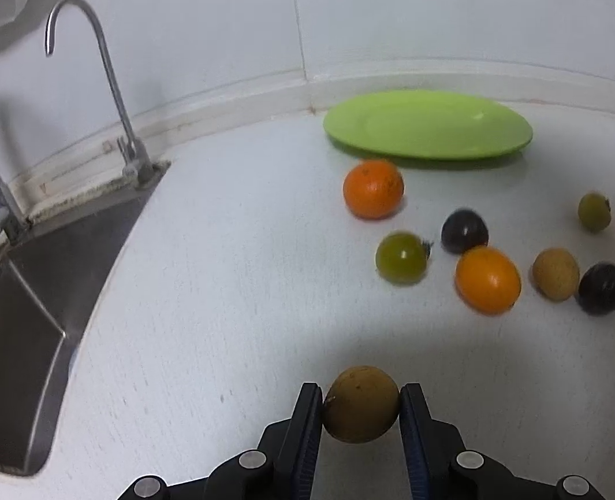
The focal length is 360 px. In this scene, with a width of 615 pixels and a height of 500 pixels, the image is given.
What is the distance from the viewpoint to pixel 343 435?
3.95 inches

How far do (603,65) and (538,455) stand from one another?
0.638 meters

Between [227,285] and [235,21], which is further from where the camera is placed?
[235,21]

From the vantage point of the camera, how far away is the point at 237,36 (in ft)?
1.308

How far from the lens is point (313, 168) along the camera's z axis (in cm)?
31.4

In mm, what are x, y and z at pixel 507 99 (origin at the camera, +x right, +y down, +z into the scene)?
(284, -238, 435)

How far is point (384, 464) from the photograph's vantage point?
11.4 cm

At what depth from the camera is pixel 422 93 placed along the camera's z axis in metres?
0.411

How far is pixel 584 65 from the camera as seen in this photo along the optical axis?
39.2cm

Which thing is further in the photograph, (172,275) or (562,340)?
(172,275)

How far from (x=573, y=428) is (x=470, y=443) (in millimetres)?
48

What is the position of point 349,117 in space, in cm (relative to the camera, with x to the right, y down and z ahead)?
(4.2, -14.8, 37.1)

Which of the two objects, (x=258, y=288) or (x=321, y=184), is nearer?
(x=258, y=288)

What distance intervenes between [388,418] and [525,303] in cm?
11.0

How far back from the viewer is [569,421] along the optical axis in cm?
10.5

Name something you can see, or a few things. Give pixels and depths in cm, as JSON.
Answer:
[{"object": "brown fruit", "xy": [362, 404], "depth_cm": 10.1}]

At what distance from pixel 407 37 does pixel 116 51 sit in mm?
392

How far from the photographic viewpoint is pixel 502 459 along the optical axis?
0.103 meters
